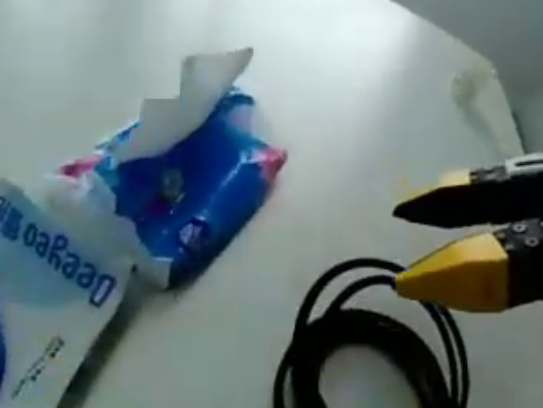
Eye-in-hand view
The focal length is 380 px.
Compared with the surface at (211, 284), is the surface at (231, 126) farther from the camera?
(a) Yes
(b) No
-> (a) Yes
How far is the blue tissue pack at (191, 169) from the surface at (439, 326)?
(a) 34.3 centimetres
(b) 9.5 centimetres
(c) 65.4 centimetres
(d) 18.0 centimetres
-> (d) 18.0 centimetres
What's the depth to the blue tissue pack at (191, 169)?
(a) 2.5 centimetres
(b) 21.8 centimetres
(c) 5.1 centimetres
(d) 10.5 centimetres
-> (b) 21.8 centimetres
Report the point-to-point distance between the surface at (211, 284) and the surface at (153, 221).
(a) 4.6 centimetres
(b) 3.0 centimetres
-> (a) 4.6 centimetres
